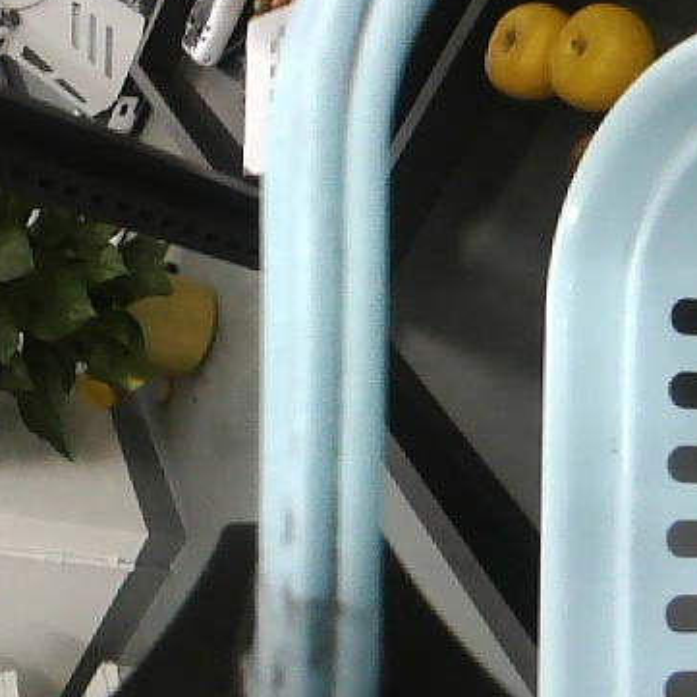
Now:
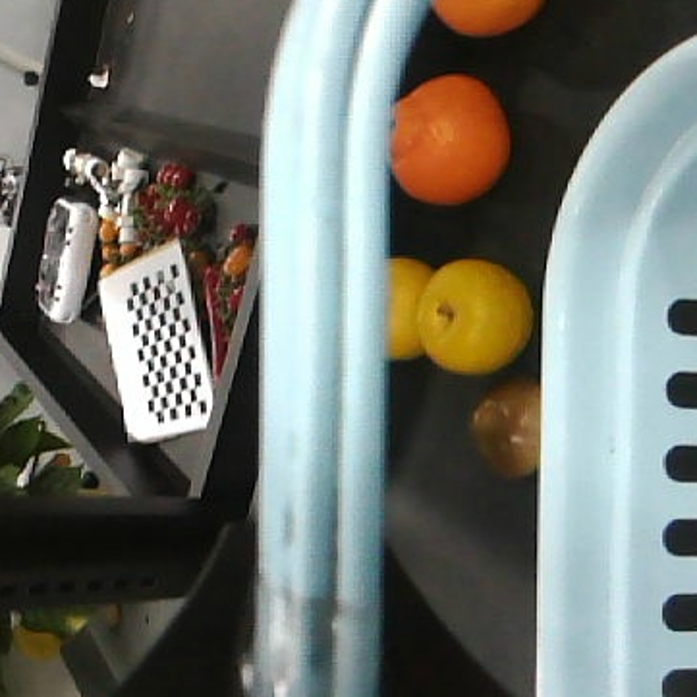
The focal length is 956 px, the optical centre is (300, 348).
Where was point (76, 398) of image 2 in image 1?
[201, 131]
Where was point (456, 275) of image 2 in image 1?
[596, 12]
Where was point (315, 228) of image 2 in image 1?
moved
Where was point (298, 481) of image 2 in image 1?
moved
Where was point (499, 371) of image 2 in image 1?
hidden
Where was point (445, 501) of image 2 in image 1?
[526, 227]
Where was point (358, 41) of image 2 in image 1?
moved
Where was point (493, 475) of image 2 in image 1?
hidden
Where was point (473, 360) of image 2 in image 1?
[590, 91]
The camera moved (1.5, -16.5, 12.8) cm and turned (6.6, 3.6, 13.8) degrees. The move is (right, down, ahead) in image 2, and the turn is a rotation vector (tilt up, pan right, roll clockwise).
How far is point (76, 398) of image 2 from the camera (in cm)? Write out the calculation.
In image 1: (201, 131)
Lens distortion: small
With the camera's turn undone = (201, 131) rotated by (-6.6, -3.6, -13.8) degrees = (107, 278)
Shift in y = 278 - 398 = -120 px
Pixels from centre = 278 - 348 = -70 px
Depth = (focal length × move down - pixels from centre × move ahead) / shift = (956 × (-16.5) - (-70) × 12.8) / (-120) = (-15774 - (-896)) / (-120) = -14878 / (-120) = 124.0 cm
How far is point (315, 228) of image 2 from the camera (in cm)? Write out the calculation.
In image 1: it moved, so can't triangulate
Estimated depth ≈ 8.5 cm
